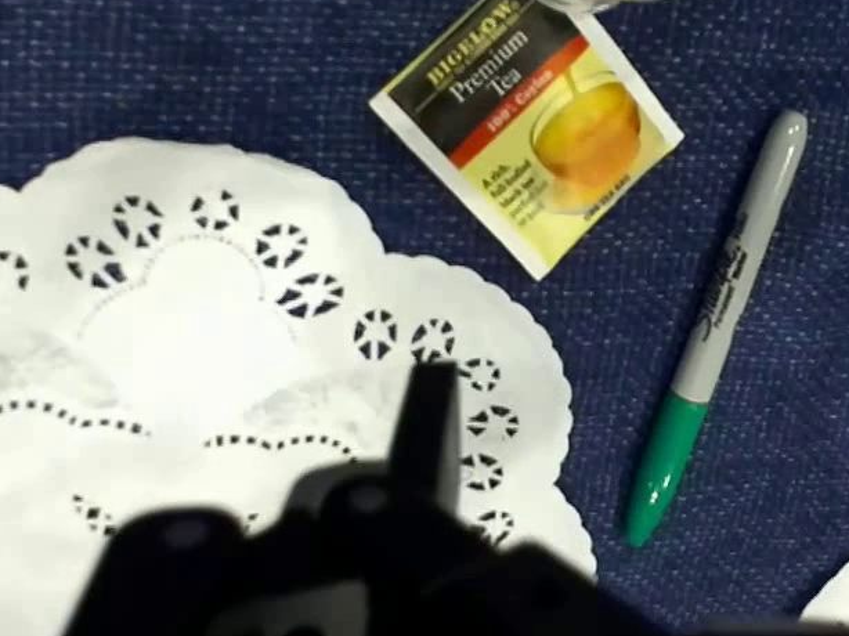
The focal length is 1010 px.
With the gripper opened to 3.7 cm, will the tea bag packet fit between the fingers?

no

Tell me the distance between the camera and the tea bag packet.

25.6 cm

